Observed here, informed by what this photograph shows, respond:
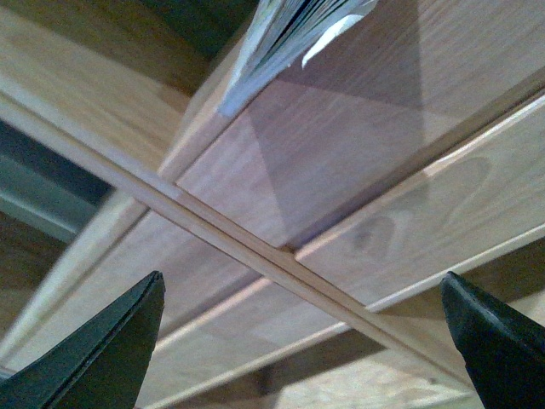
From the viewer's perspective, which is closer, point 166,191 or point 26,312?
point 166,191

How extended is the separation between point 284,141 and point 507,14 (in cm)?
16.4

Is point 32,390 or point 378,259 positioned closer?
point 32,390

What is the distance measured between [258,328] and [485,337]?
16.86 inches

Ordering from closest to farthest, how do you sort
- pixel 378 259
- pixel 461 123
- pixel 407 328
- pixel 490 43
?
pixel 490 43 → pixel 461 123 → pixel 378 259 → pixel 407 328

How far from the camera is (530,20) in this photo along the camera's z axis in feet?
0.690

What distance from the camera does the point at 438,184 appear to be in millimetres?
301

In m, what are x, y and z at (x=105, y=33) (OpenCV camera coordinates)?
(-0.181, -0.189, 0.363)

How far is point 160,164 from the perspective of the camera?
30.7 cm

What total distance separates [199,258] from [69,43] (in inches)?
9.67

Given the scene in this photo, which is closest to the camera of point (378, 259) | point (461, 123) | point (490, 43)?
point (490, 43)

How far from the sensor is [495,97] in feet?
0.814

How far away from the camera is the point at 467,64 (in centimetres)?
22.9

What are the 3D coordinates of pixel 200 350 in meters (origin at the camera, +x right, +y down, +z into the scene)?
(-0.114, 0.226, 0.536)

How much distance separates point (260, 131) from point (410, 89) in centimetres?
11.4

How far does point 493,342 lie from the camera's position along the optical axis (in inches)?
3.11

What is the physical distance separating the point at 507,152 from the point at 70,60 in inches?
15.18

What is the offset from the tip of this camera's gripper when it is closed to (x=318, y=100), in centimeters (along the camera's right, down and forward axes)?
(2.6, -10.2, 14.7)

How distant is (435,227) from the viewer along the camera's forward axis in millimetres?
338

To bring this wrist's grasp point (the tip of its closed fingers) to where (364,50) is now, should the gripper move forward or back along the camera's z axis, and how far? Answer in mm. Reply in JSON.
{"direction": "forward", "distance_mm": 124}

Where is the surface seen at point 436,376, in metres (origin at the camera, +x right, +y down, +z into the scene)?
(0.276, 0.282, 0.564)

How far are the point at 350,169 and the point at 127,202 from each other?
215 mm

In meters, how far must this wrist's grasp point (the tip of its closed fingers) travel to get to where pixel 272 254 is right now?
0.275

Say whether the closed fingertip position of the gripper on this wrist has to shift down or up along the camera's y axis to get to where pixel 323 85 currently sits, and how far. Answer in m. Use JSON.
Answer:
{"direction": "up", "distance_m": 0.110}

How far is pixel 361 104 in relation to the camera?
25.0 centimetres

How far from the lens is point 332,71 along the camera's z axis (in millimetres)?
233
